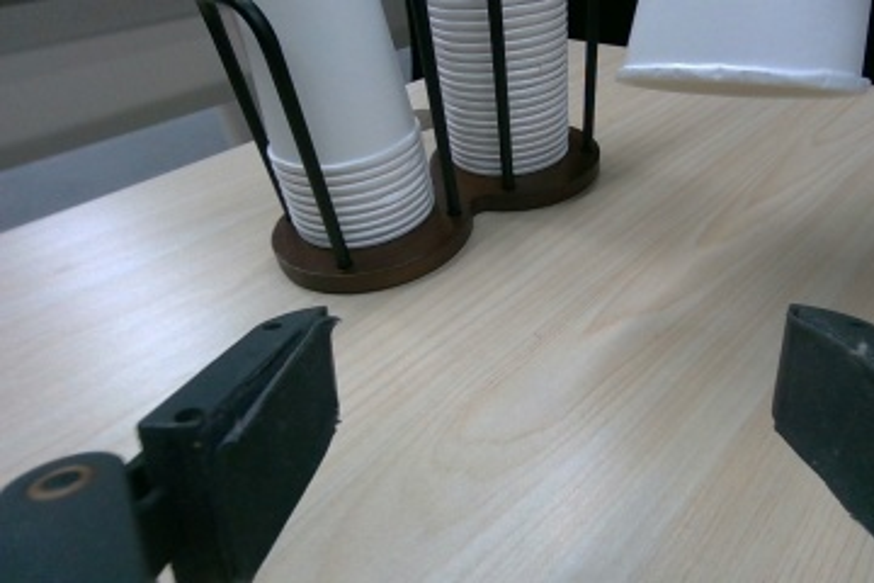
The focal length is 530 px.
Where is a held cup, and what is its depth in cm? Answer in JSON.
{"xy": [744, 42], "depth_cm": 14.7}
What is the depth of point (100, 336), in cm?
23.9
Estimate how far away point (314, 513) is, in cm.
16.4
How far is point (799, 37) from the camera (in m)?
0.14
